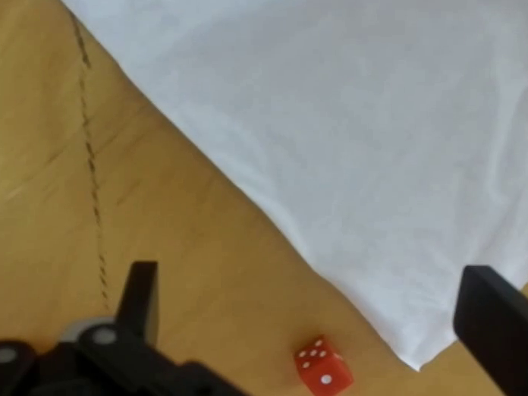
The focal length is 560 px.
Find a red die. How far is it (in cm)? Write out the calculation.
Location: (324, 374)
Endpoints: (306, 346), (338, 392)
Span in pixels = sqrt((338 - 306)^2 + (392 - 346)^2) = 56 px
Physical span: about 2.0 cm
Distance from the camera = focal length * physical span / span in pixels = 560 * 2.0 / 56 = 20.0 cm
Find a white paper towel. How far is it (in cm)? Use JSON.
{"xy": [425, 93], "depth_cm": 17.8}
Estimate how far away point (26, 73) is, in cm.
17.9
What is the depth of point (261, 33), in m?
0.172
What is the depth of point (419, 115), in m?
0.181
